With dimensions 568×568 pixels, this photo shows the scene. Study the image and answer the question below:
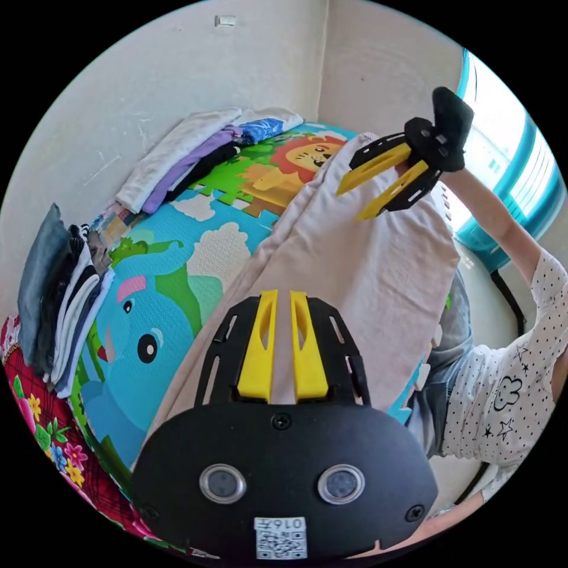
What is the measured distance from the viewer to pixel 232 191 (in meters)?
0.390

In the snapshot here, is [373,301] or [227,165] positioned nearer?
[373,301]

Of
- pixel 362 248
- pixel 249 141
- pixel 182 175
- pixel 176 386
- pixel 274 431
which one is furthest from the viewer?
pixel 249 141

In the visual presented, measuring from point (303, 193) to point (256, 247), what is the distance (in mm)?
170

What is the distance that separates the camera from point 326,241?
30.2cm

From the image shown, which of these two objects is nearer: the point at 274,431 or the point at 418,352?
the point at 274,431

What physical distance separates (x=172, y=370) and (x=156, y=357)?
0.043 m

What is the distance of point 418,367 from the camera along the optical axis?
0.757 ft

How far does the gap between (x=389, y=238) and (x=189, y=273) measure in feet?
1.363

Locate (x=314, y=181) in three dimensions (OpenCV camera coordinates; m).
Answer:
(0.070, -0.271, 0.363)

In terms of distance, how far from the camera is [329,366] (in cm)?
7.0

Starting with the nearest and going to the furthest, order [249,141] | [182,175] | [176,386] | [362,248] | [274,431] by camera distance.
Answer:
[274,431] → [176,386] → [362,248] → [182,175] → [249,141]

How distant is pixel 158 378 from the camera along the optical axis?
217mm

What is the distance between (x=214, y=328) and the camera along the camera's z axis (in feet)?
0.793

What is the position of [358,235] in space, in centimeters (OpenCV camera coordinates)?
(14.4, -10.9, 30.6)

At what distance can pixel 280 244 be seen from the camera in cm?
30.1

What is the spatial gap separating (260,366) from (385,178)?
1.837 feet

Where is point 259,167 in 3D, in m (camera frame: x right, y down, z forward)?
(-0.084, -0.383, 0.438)

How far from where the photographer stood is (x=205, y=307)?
0.884 feet

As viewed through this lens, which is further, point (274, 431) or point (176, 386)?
point (176, 386)

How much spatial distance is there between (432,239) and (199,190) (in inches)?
25.21

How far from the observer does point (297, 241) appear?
299 millimetres

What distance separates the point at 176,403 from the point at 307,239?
0.368m
